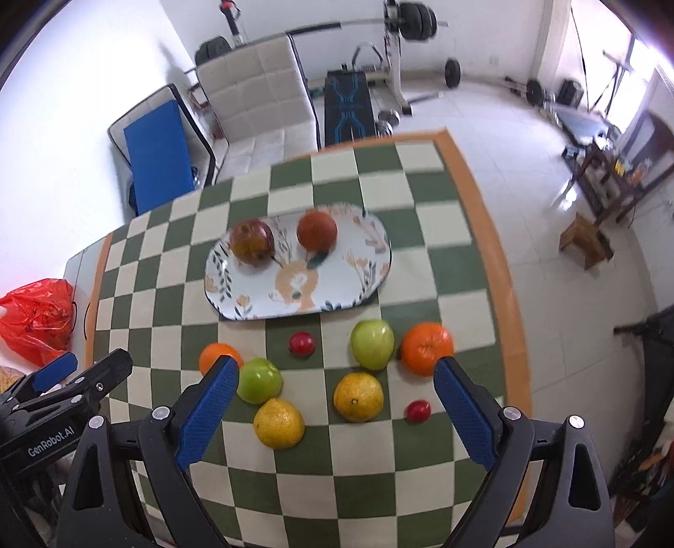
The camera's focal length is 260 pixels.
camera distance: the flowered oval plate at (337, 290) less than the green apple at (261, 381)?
Nope
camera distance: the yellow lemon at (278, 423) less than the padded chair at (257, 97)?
Yep
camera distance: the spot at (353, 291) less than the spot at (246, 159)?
Yep
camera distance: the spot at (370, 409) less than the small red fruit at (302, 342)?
Yep
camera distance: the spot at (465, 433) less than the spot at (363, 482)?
Yep
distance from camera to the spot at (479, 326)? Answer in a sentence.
I'd say 0.308 metres.
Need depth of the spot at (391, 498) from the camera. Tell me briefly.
0.251 metres from the camera.
